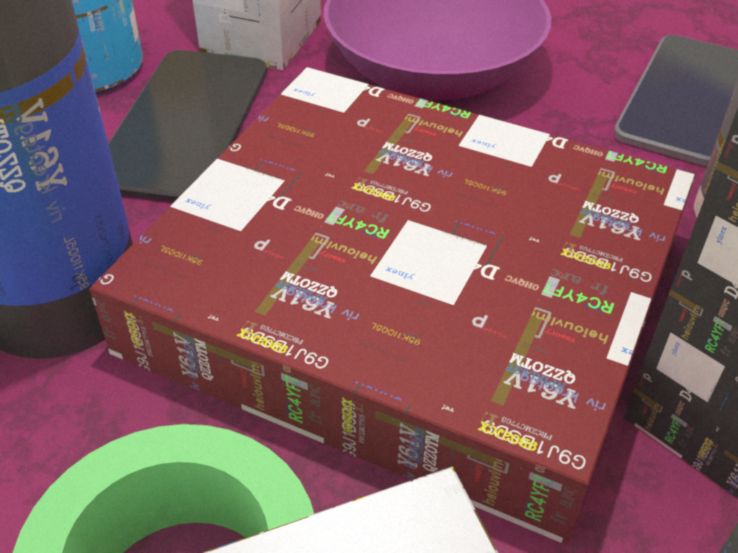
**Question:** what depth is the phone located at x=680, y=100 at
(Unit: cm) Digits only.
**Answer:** 60.0

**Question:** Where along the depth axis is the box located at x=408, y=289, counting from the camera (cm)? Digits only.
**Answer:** 41.4

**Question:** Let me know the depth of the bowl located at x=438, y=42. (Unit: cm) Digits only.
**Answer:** 65.8

